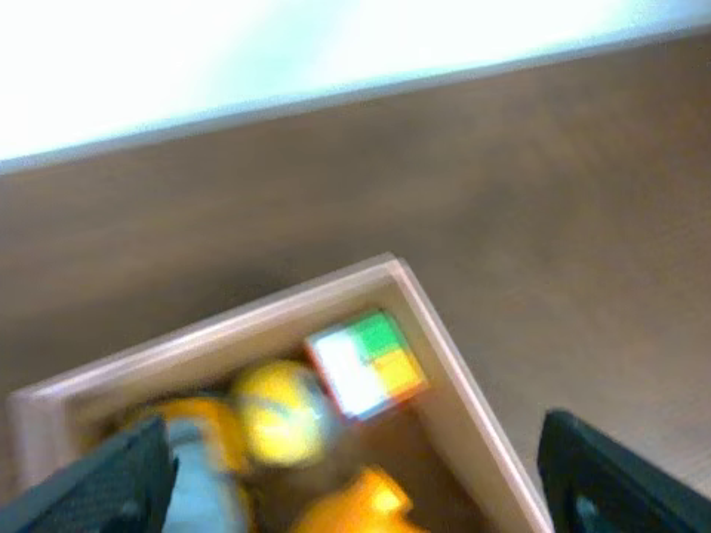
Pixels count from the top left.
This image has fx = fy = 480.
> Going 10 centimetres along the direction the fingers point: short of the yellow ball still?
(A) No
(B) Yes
(B) Yes
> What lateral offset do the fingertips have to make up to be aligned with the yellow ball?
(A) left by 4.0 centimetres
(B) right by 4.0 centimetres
(A) left by 4.0 centimetres
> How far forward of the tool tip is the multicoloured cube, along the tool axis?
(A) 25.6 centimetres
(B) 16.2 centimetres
(B) 16.2 centimetres
